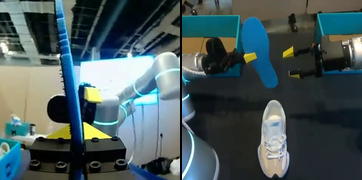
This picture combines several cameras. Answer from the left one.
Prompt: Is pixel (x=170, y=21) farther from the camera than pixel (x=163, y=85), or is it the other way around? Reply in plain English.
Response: That would be pixel (x=170, y=21).

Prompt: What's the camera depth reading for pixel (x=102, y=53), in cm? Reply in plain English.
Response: Pixel (x=102, y=53) sits about 677 centimeters away.

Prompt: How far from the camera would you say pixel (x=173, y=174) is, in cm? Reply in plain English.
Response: Maybe 172 centimeters.

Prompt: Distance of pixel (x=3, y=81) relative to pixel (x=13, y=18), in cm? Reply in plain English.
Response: Straight line: 333 centimeters.

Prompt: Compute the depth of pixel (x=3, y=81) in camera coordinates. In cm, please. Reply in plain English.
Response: 243 centimeters.

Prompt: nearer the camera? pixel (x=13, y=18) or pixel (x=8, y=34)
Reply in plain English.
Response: Pixel (x=13, y=18), I think.

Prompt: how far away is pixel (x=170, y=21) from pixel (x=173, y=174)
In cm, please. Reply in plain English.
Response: Best guess: 537 centimeters.

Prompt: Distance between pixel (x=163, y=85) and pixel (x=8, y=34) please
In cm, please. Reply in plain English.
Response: About 675 centimeters.

